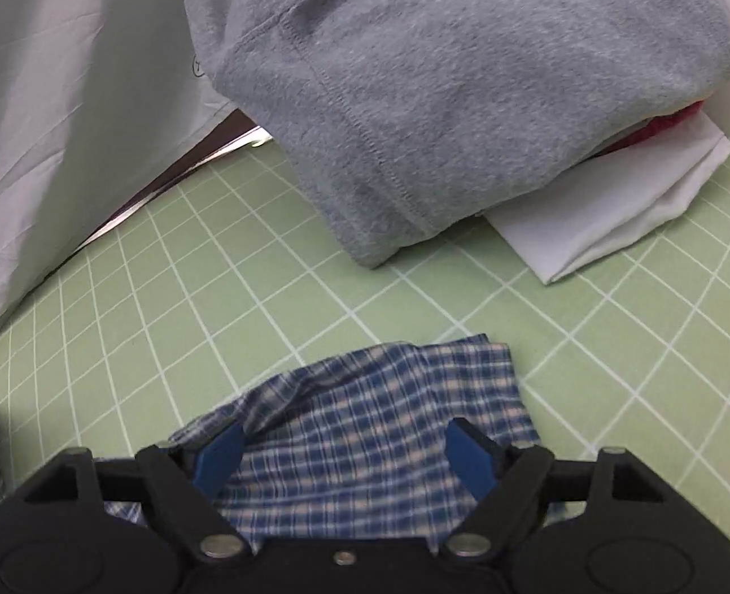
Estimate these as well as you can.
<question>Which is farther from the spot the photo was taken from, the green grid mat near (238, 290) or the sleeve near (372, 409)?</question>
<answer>green grid mat</answer>
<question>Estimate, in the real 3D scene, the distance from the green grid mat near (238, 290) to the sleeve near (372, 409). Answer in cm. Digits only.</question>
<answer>13.4</answer>
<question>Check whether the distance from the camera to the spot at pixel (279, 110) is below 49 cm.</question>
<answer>Yes</answer>
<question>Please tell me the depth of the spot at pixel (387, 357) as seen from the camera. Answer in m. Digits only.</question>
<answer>0.189</answer>
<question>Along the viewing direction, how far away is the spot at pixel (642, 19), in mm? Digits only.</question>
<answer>152</answer>
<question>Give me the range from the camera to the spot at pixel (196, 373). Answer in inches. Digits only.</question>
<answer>9.0</answer>
